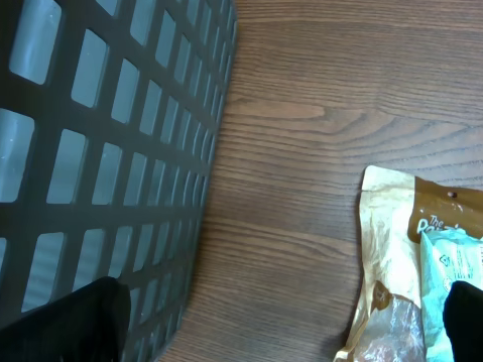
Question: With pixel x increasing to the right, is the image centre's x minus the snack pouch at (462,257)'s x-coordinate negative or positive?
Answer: negative

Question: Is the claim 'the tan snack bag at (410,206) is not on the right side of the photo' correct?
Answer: no

